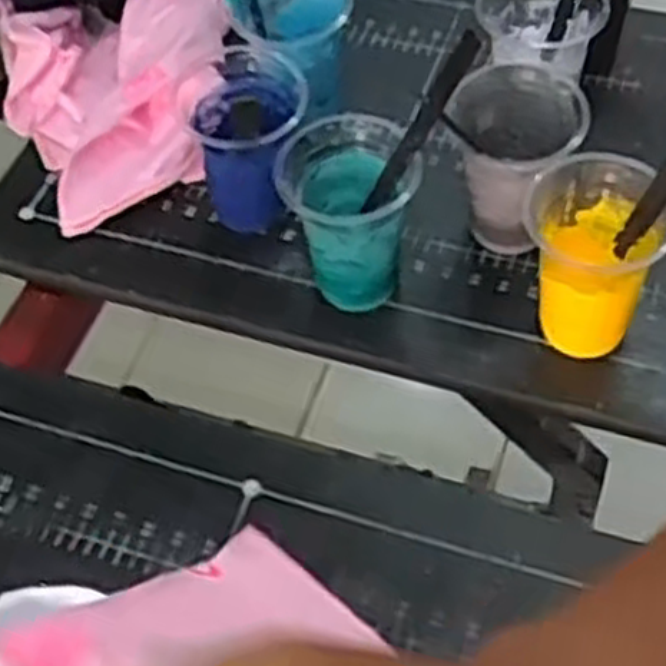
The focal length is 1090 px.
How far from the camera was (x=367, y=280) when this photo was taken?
695 millimetres

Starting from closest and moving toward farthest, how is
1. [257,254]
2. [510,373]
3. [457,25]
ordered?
[510,373] < [257,254] < [457,25]

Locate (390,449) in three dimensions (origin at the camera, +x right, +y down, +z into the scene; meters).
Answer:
(0.077, 0.153, 1.461)

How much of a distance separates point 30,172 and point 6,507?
277 mm

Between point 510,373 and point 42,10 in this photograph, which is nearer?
point 510,373

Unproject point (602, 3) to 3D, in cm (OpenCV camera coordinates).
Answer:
(18.2, -22.3, 71.8)

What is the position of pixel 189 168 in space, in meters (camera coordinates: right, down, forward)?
(-0.105, -0.121, 0.793)

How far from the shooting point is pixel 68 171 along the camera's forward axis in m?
0.803

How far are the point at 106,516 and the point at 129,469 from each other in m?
0.034

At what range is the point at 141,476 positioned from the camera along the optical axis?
679 mm

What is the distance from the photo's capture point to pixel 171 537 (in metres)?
0.649

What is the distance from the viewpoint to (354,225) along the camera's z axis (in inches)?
25.62

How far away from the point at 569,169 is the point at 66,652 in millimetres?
423

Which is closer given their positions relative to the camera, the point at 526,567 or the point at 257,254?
the point at 526,567

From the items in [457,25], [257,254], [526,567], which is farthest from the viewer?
[457,25]

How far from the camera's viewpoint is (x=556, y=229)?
0.671m

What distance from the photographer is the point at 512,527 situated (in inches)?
24.67

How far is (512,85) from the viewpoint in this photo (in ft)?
2.255

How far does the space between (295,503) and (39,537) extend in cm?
15.3

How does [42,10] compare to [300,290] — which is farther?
[42,10]

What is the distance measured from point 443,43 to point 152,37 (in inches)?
9.19

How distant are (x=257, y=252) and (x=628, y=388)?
0.890ft

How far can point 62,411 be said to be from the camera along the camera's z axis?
70.8 centimetres
